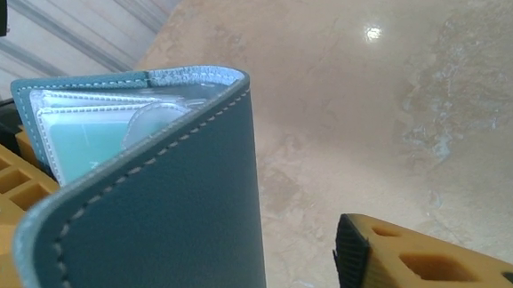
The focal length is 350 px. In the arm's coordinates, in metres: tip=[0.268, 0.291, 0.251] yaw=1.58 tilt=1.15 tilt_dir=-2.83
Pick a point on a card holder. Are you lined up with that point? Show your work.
Card holder: at (151, 236)
Where the gripper would land if lowered straight down: (247, 230)
Gap right in the image ≈ 0.006 m (measured parallel to the ground, though from here the point appears left of the landing spot)
Gap up in the image ≈ -0.010 m
Image right, in the arm's axes = (cos(yaw), sin(yaw)) = (cos(1.58), sin(1.58)) = (-0.009, 1.000)
Image up, in the arm's axes = (-sin(yaw), cos(yaw)) = (-1.000, -0.009)
Move = gap right × image right + gap up × image up = 0.006 × (-0.009, 1.000) + (-0.010) × (-1.000, -0.009) = (0.010, 0.006) m
Goal = tip + move = (0.268, 0.291) + (0.010, 0.006) = (0.278, 0.297) m
Length of the move = √(0.010² + 0.006²) = 0.012 m
Lined up (within 0.02 m)? 0.012 < 0.02, so yes
